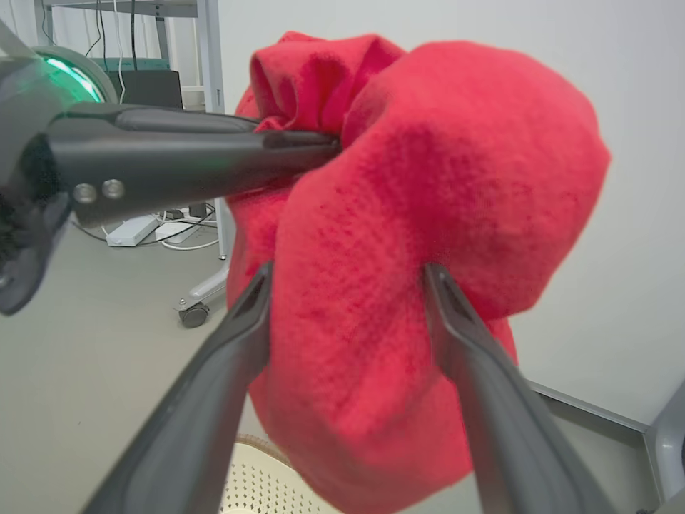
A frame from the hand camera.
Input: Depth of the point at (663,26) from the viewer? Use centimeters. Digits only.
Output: 37.1
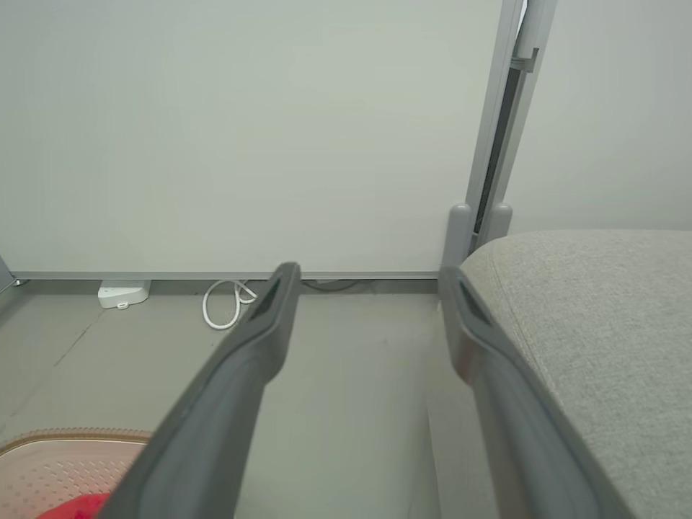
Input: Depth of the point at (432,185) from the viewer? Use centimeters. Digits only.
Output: 62.5
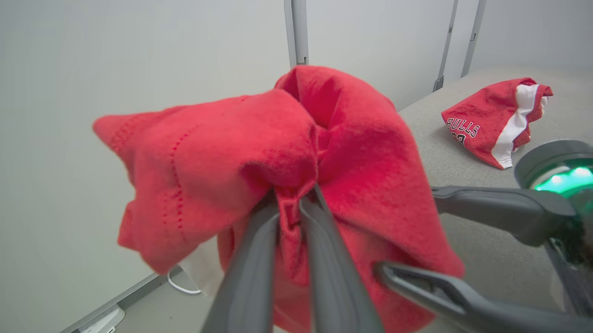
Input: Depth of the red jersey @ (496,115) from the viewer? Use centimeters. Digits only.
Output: 39.0
